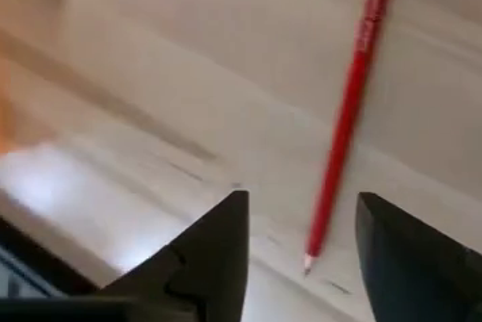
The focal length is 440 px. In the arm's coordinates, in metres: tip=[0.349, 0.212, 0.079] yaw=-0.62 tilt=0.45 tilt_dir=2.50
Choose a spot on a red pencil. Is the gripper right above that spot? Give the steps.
Red pencil: at (328, 181)
Spot straight below the gripper: (386, 119)
Gap right in the picture ≈ -0.023 m
Gap up in the picture ≈ -0.032 m
Picture right, in the arm's axes = (cos(yaw), sin(yaw)) = (cos(-0.62), sin(-0.62)) = (0.814, -0.581)
Picture up, in the arm's axes = (-sin(yaw), cos(yaw)) = (0.581, 0.814)
Move = gap right × picture right + gap up × picture up = -0.023 × (0.814, -0.581) + (-0.032) × (0.581, 0.814) = (-0.037, -0.013) m
New position = tip + move = (0.349, 0.212) + (-0.037, -0.013) = (0.312, 0.199) m
Length of the move = √((-0.037)² + (-0.013)²) = 0.039 m
Lined up (within 0.02 m)? 0.039 ≥ 0.02, so no
